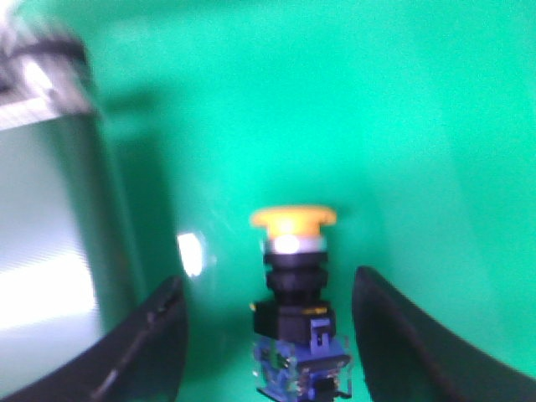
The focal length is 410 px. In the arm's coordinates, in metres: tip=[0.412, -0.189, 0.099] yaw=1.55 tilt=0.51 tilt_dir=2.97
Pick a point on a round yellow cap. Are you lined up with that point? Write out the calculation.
Round yellow cap: pixel (298, 219)
Going straight down, the gripper lands at: (265, 289)
Offset right in the picture ≈ 0.013 m
Offset up in the picture ≈ 0.026 m
Picture right, in the arm's axes = (cos(yaw), sin(yaw)) = (cos(1.55), sin(1.55)) = (0.021, 1.000)
Picture up, in the arm's axes = (-sin(yaw), cos(yaw)) = (-1.000, 0.021)
Move = offset right · picture right + offset up · picture up = 0.013 · (0.021, 1.000) + 0.026 · (-1.000, 0.021) = (-0.026, 0.014) m
Target = tip + move = (0.412, -0.189) + (-0.026, 0.014) = (0.386, -0.175) m
Distance to move = √((-0.026)² + 0.014²) = 0.030 m
Lined up (within 0.02 m)? 0.030 ≥ 0.02, so no
